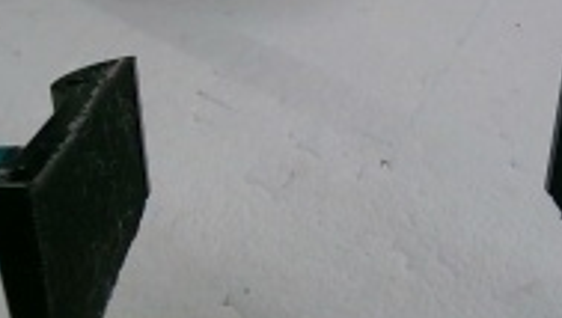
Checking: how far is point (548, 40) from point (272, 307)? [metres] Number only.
0.15

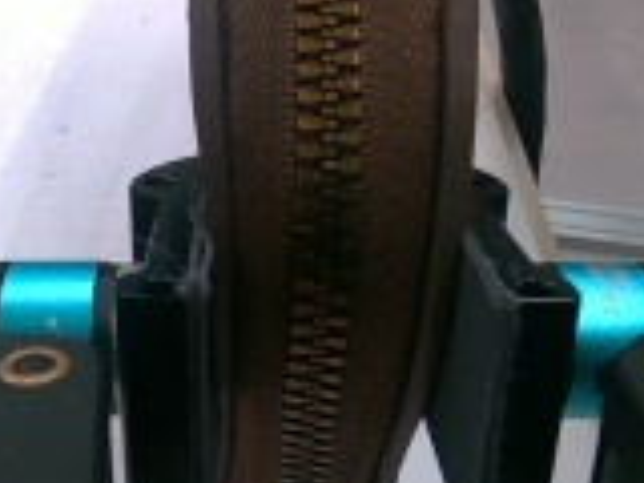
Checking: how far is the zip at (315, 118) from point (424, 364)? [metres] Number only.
0.03

